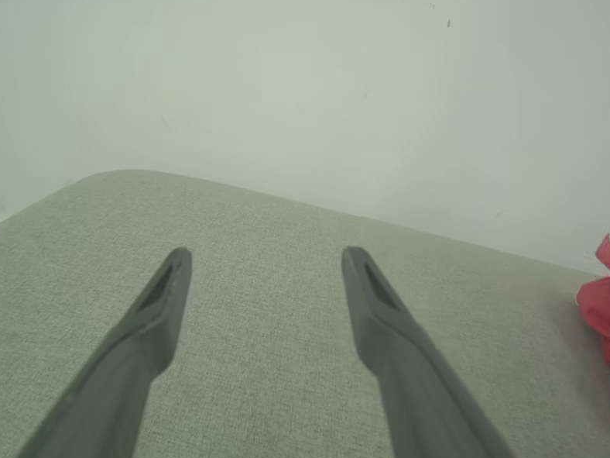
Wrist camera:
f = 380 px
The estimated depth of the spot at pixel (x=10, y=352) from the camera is 210 mm.
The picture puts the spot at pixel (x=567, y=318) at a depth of 363 mm.
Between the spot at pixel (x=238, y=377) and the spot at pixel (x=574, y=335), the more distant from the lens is the spot at pixel (x=574, y=335).
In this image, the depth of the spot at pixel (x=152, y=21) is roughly 549 mm.
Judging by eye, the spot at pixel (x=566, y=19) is 518 mm from the camera.
